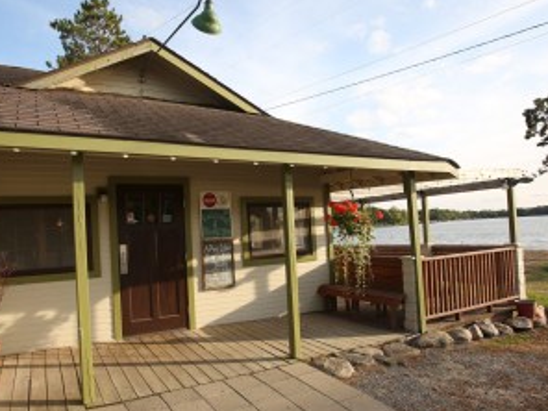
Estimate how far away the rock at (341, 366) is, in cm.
480.9
